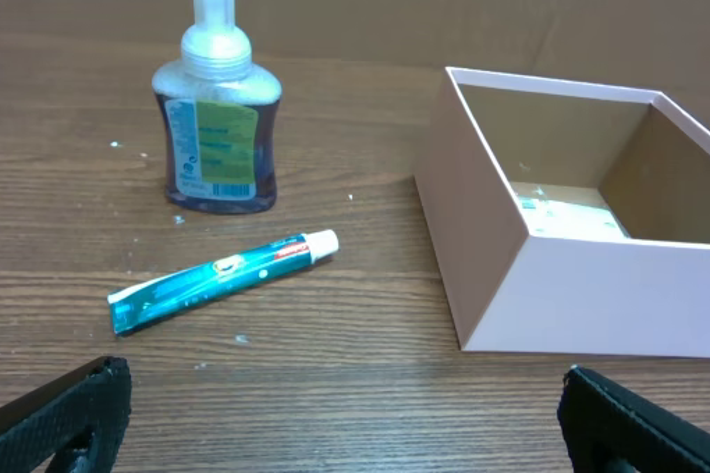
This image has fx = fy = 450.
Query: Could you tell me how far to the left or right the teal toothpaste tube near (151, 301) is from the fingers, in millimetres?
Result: It's 112 mm left.
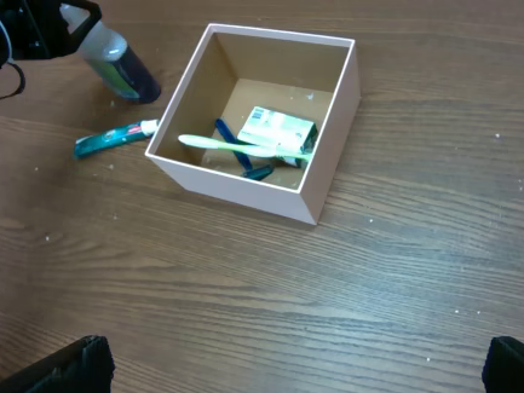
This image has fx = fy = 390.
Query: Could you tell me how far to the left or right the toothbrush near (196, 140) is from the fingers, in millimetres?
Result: It's 117 mm left.
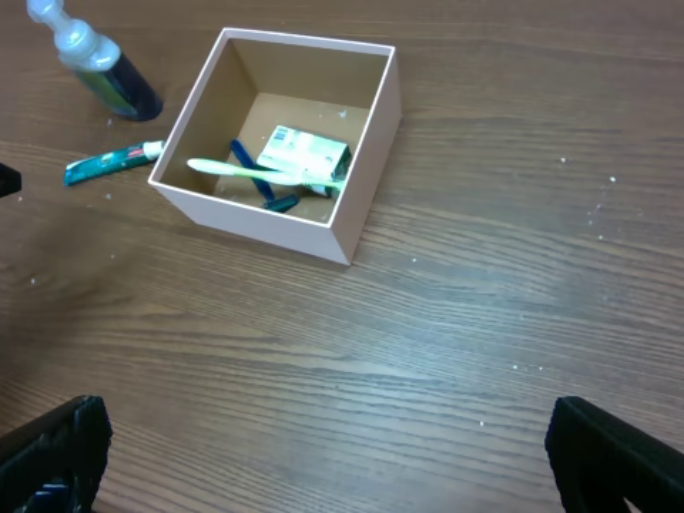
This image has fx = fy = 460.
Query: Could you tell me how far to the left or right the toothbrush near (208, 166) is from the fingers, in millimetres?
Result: It's 118 mm left.
